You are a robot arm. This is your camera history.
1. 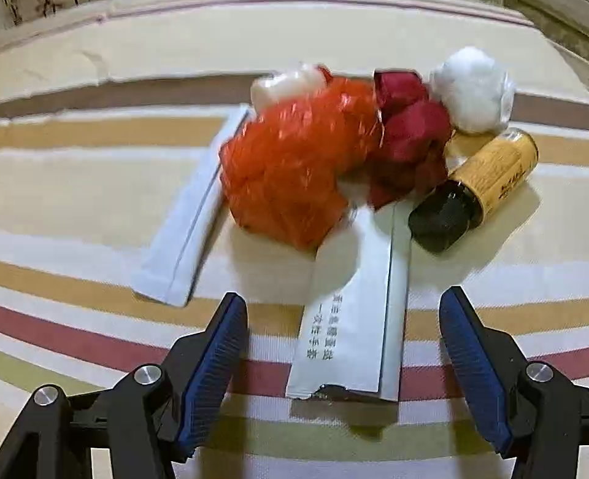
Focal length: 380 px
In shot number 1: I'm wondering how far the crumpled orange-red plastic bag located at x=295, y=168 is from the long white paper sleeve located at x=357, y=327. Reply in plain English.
Just about 53 mm.
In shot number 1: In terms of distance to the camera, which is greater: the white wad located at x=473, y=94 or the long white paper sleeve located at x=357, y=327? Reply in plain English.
the white wad
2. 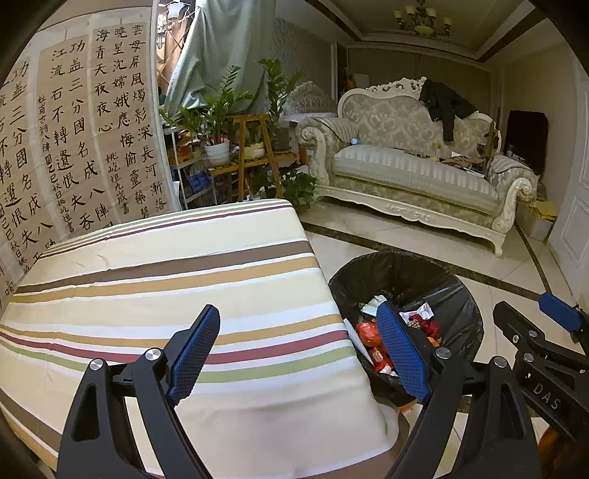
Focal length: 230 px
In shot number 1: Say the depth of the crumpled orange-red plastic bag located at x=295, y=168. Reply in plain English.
Approximately 116 mm.
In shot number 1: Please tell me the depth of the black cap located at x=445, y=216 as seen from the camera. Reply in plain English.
Its depth is about 126 mm.
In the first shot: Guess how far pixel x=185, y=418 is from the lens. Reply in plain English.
Roughly 72 mm.
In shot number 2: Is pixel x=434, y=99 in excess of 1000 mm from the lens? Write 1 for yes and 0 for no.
1
